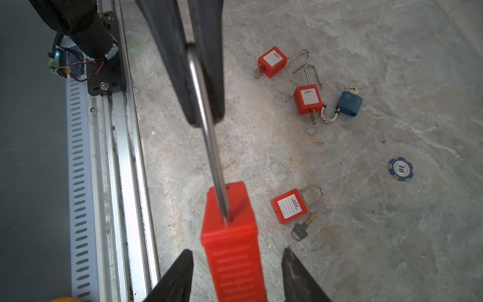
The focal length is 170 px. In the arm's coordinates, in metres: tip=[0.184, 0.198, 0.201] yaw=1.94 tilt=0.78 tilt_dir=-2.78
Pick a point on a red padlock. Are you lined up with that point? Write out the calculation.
Red padlock: pixel (235, 272)
Going straight down, the gripper lands at: (230, 259)
Error right in the picture ≈ 0.002 m
Error up in the picture ≈ 0.003 m
Picture right, in the arm's axes = (cos(yaw), sin(yaw)) = (cos(1.94), sin(1.94)) = (-0.361, 0.933)
Picture up, in the arm's axes = (-sin(yaw), cos(yaw)) = (-0.933, -0.361)
Move = error right * picture right + error up * picture up = 0.002 * (-0.361, 0.933) + 0.003 * (-0.933, -0.361) = (-0.004, 0.001) m
Goal = tip + move = (0.184, 0.198) + (-0.004, 0.001) = (0.180, 0.199) m
Distance to move = sqrt((-0.004)^2 + 0.001^2) = 0.004 m
Lined up (within 0.02 m)? 0.004 < 0.02, so yes
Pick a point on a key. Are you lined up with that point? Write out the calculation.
Key: pixel (300, 229)
Going straight down, the gripper lands at: (230, 259)
Error right in the picture ≈ 0.115 m
Error up in the picture ≈ 0.006 m
Picture right, in the arm's axes = (cos(yaw), sin(yaw)) = (cos(1.94), sin(1.94)) = (-0.361, 0.933)
Picture up, in the arm's axes = (-sin(yaw), cos(yaw)) = (-0.933, -0.361)
Move = error right * picture right + error up * picture up = 0.115 * (-0.361, 0.933) + 0.006 * (-0.933, -0.361) = (-0.047, 0.105) m
Goal = tip + move = (0.184, 0.198) + (-0.047, 0.105) = (0.137, 0.303) m
Distance to move = sqrt((-0.047)^2 + 0.105^2) = 0.115 m
Lined up (within 0.02 m)? 0.115 >= 0.02, so no
